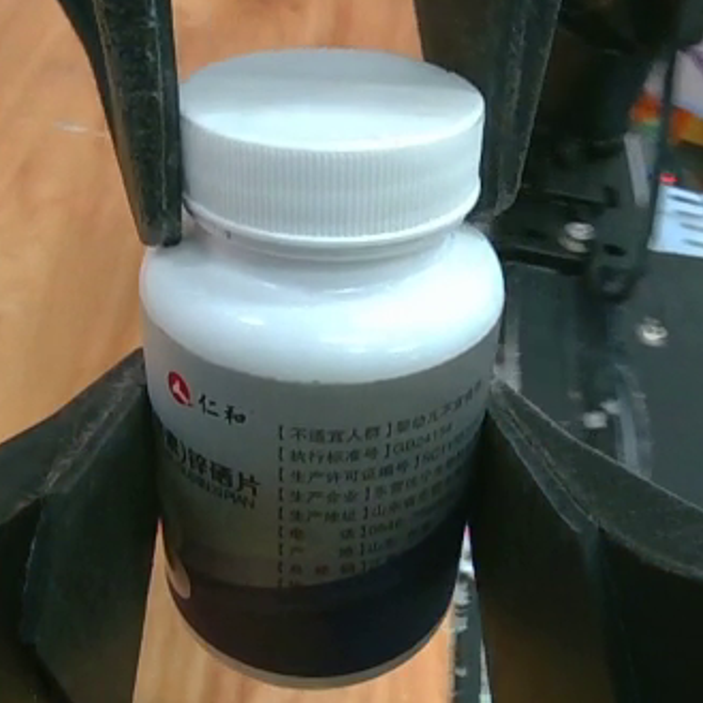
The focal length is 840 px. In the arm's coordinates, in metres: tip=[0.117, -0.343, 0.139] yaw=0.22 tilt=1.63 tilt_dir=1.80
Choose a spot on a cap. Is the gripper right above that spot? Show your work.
Cap: pixel (332, 146)
Going straight down, the gripper lands at: (318, 378)
Gap right in the image ≈ -0.007 m
Gap up in the image ≈ -0.019 m (measured in the arm's xy plane; from this camera angle, the point appears above the landing spot)
Image right, in the arm's axes = (cos(yaw), sin(yaw)) = (cos(0.22), sin(0.22)) = (0.976, 0.218)
Image up, in the arm's axes = (-sin(yaw), cos(yaw)) = (-0.218, 0.976)
Move = gap right * image right + gap up * image up = -0.007 * (0.976, 0.218) + (-0.019) * (-0.218, 0.976) = (-0.003, -0.020) m
New position = tip + move = (0.117, -0.343) + (-0.003, -0.020) = (0.114, -0.363) m
Length of the move = sqrt((-0.003)^2 + (-0.020)^2) = 0.02022 m
Lined up (within 0.02 m)? 0.02022 >= 0.02, so no
